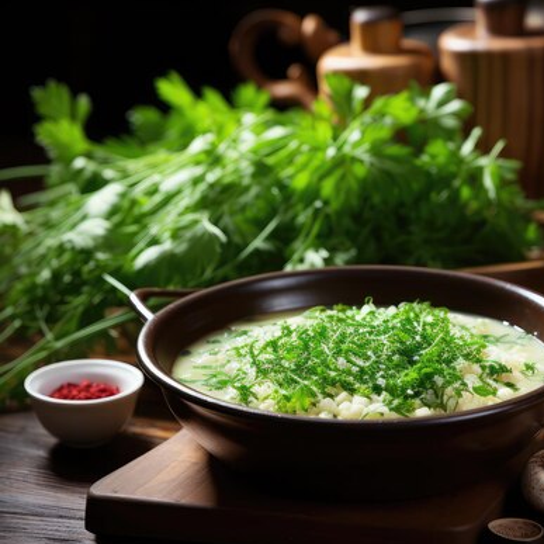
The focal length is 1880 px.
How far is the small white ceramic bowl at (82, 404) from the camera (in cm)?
110.0
